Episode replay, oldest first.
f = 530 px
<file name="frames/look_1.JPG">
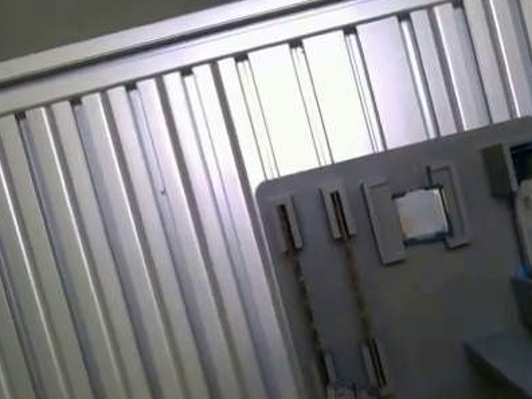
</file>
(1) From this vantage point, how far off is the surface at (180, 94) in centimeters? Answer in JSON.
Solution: {"result_cm": 38.2}
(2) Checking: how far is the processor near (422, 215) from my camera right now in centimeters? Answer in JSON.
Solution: {"result_cm": 35.4}
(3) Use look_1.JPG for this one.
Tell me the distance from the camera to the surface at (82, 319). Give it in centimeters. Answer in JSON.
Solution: {"result_cm": 38.1}
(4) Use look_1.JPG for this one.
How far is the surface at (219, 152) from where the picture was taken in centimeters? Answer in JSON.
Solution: {"result_cm": 37.9}
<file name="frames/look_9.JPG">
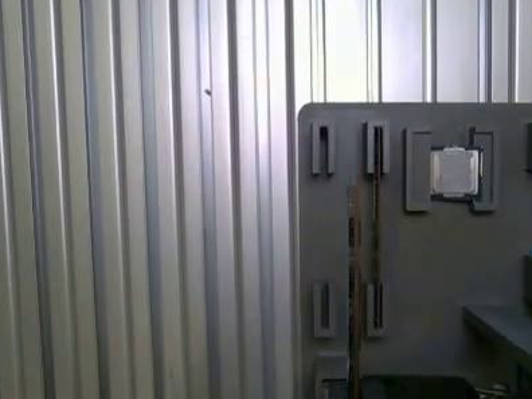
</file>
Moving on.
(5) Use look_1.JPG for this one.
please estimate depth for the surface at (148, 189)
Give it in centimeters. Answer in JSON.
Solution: {"result_cm": 38.2}
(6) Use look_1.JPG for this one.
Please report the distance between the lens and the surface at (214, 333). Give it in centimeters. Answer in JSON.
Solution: {"result_cm": 37.5}
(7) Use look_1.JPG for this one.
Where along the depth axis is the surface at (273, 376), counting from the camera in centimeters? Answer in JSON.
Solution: {"result_cm": 37.2}
